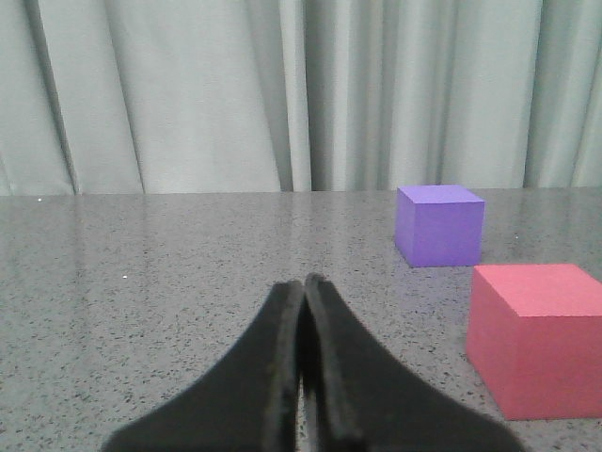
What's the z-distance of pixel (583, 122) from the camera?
654mm
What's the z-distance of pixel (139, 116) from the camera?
642mm
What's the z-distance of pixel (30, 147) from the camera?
645mm
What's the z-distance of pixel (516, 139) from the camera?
654mm
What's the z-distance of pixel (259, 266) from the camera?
416mm
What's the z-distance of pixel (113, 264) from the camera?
429mm
